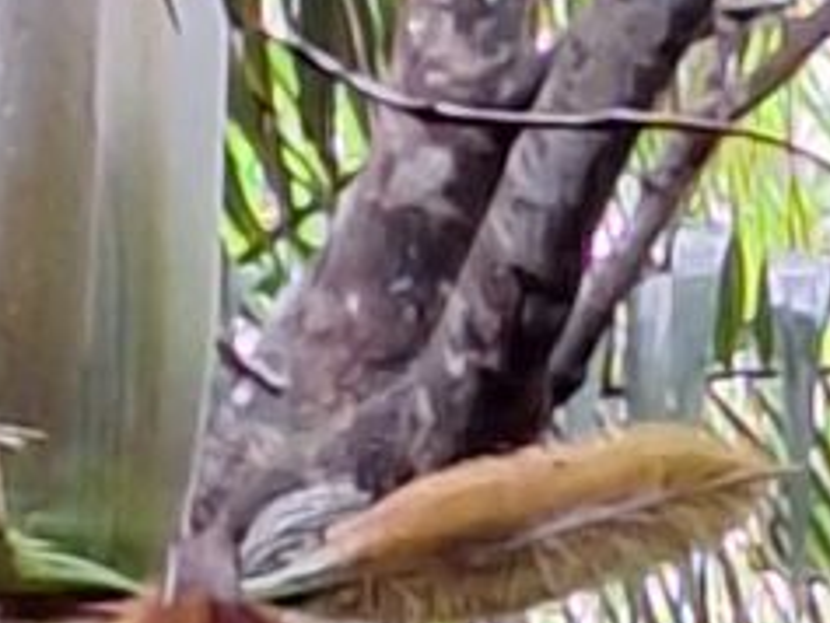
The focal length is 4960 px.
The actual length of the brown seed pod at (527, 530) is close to 0.3m.
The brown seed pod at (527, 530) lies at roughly 3.1m from the camera.
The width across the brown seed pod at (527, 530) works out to 0.1m.
